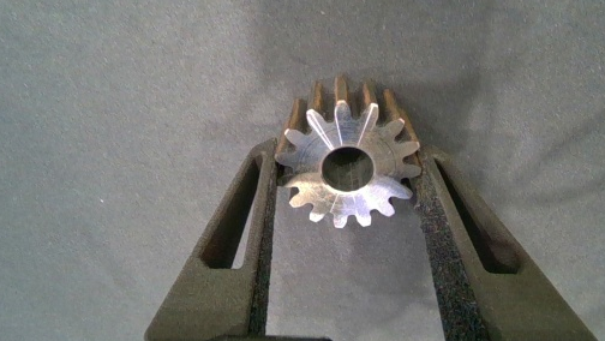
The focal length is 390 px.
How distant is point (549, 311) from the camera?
6.8 centimetres

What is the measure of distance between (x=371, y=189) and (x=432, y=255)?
0.03 metres

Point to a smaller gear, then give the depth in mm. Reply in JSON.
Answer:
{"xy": [347, 178], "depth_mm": 118}

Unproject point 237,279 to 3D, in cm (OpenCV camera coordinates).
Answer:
(-1.2, 2.1, 7.4)

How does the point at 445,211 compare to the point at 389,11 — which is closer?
the point at 445,211

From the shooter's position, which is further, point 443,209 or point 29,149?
point 29,149

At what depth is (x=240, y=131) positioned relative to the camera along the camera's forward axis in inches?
5.49

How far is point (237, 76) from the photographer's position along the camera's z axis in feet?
0.43

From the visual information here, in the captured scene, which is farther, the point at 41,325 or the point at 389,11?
the point at 41,325

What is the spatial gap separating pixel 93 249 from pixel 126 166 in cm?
4.9

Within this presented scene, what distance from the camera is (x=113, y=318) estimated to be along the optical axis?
0.19m

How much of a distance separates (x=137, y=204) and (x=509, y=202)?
0.480ft

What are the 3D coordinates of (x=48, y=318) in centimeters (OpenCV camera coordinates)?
(-12.7, 7.4, 19.7)

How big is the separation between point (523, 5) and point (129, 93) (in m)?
0.13

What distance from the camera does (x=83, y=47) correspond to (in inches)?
5.07

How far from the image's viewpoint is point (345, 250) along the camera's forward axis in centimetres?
16.3

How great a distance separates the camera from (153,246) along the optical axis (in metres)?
0.17

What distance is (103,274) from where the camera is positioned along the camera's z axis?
0.18 meters
